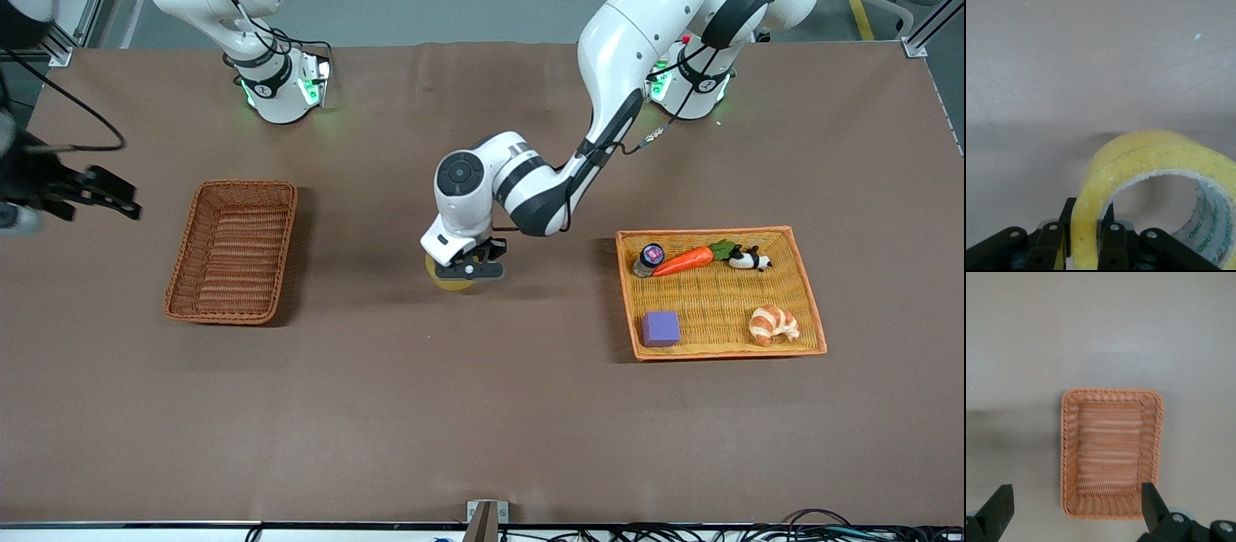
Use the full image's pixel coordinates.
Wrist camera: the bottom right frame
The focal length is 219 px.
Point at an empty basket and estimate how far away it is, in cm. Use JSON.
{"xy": [1074, 452], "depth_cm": 58.6}
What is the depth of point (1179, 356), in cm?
56.4
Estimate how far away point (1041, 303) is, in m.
0.550
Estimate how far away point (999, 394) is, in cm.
58.3
